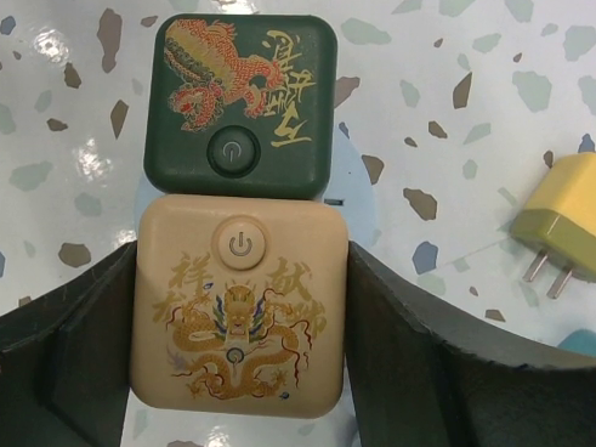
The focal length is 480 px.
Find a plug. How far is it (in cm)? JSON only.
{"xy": [569, 219], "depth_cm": 19.8}
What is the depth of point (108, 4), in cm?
23.3
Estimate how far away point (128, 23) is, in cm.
23.3
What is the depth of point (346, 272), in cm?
12.8
